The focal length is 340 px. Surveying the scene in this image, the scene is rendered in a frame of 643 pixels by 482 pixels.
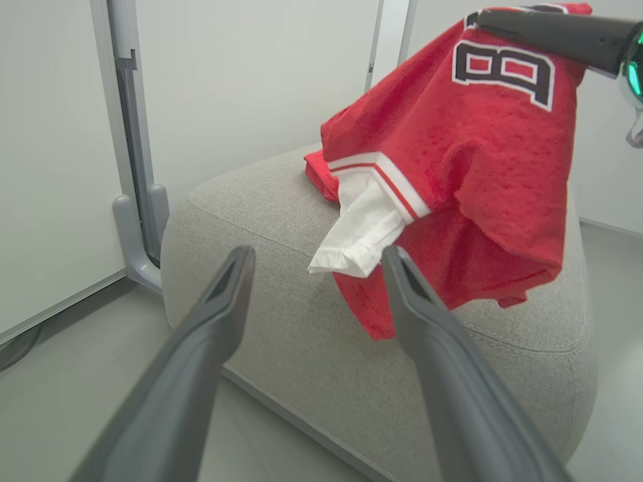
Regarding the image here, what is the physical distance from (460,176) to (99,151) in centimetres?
62.9

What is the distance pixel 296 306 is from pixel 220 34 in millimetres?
655

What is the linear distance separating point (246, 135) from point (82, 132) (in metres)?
0.416

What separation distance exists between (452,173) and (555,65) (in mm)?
75

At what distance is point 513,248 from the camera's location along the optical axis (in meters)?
0.172

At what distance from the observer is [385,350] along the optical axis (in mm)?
319

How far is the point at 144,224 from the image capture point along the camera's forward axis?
0.732 metres

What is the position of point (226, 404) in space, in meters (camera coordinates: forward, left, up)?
(0.566, 0.158, -0.273)

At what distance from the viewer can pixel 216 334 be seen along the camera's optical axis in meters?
0.077

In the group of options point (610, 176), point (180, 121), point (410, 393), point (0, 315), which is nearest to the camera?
point (410, 393)

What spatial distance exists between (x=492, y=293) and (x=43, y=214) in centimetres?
65.9

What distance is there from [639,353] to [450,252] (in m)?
0.873

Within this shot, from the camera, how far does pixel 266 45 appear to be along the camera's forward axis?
0.844 metres

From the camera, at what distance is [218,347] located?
0.255 ft

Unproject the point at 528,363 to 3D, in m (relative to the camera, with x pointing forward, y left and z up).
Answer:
(0.278, -0.175, -0.103)

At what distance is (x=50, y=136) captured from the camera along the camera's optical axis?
515 millimetres

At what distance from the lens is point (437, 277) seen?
226 millimetres

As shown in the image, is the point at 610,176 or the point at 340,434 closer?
the point at 340,434

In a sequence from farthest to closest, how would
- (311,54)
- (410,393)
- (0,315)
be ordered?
(311,54), (0,315), (410,393)

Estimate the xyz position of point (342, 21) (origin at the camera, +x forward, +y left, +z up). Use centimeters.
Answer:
(109.2, -7.0, 73.5)

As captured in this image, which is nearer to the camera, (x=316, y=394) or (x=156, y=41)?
(x=316, y=394)

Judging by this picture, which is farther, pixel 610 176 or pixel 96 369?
pixel 610 176

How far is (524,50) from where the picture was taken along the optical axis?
0.174 m
